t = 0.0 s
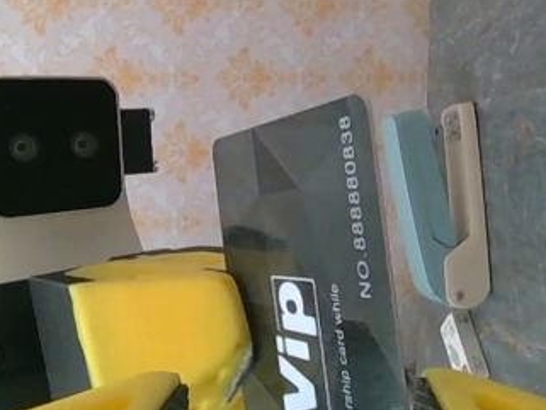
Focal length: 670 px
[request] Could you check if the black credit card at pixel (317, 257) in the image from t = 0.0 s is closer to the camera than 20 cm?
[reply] Yes.
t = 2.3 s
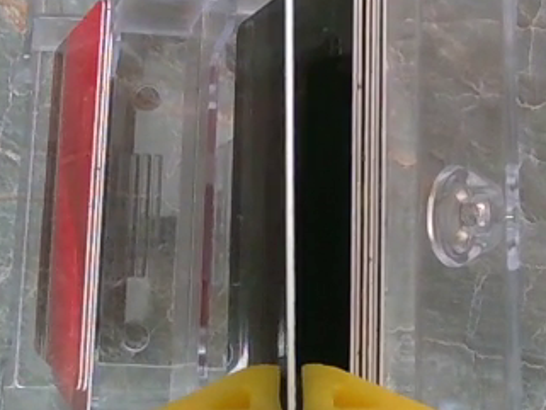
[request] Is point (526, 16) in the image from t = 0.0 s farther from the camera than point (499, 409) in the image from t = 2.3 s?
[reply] Yes.
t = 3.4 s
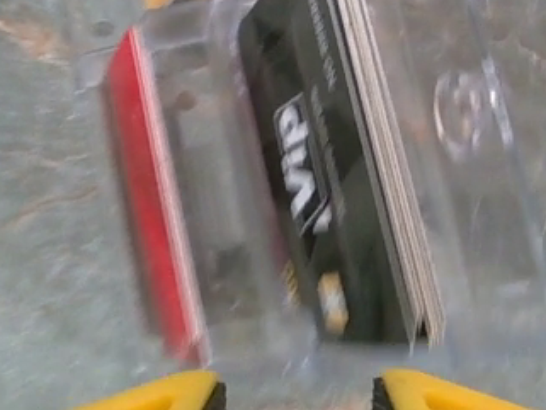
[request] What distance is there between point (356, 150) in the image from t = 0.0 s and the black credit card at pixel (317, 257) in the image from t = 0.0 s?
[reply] 2.2 cm.
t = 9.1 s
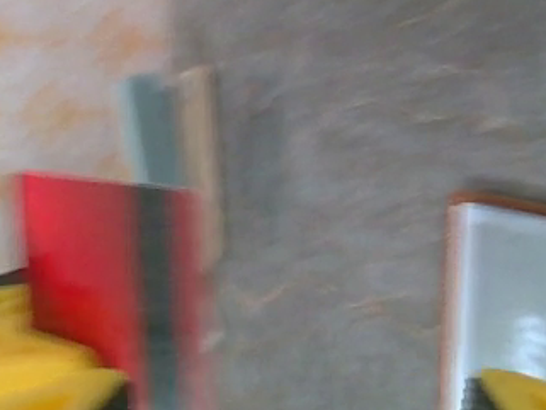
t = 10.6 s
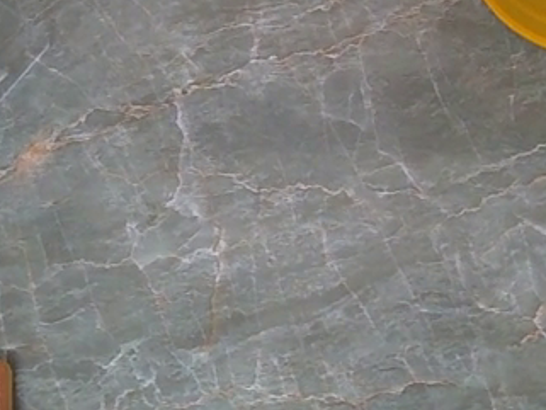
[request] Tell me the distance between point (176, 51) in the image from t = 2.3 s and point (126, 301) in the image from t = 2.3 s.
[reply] 7.4 cm.
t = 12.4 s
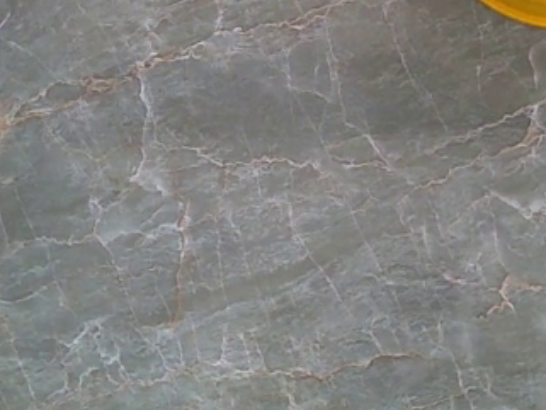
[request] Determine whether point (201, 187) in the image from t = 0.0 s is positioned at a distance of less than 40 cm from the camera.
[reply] No.
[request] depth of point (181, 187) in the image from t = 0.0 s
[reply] 64.0 cm.
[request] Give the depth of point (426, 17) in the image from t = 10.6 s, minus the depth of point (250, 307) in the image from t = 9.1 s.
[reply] -23.6 cm.
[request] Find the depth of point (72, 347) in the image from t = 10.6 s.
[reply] 24.5 cm.
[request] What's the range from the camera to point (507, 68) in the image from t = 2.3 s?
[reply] 21.7 cm.
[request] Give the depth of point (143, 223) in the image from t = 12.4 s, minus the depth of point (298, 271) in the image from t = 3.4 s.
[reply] 7.1 cm.
